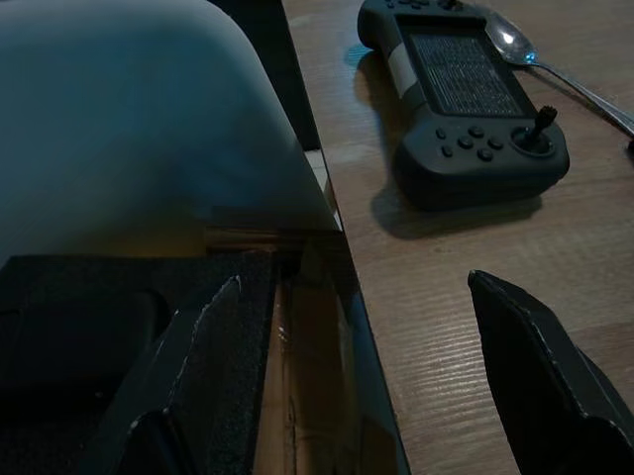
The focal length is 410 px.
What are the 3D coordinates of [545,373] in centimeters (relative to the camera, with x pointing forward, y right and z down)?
(7.0, 4.0, 2.4)

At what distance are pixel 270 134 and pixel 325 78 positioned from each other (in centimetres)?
6.1

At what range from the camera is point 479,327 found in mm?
101

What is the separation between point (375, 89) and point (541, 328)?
25.7cm

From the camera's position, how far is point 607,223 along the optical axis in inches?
8.55

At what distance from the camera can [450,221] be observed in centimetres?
22.2

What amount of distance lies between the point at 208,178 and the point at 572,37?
330mm

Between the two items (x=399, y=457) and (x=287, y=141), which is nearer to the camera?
(x=399, y=457)

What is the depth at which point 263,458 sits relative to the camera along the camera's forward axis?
0.239 metres

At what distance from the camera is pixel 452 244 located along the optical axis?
0.695ft

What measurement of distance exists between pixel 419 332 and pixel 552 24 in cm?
32.3

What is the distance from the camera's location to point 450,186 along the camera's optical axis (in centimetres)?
20.1

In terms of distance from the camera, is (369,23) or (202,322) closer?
(202,322)

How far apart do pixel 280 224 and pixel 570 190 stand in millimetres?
239

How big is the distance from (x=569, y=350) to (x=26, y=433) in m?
0.269

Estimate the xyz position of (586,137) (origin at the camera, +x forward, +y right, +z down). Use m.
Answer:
(0.260, 0.176, -0.065)

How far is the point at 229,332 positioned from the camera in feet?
0.316

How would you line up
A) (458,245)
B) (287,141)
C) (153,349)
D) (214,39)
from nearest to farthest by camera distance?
(153,349) → (458,245) → (214,39) → (287,141)

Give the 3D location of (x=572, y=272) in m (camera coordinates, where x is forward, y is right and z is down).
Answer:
(0.199, 0.127, 0.018)

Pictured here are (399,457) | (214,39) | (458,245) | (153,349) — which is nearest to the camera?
(153,349)

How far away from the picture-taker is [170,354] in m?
0.071

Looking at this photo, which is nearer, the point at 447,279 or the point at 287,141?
the point at 447,279

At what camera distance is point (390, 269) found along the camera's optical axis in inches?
8.02
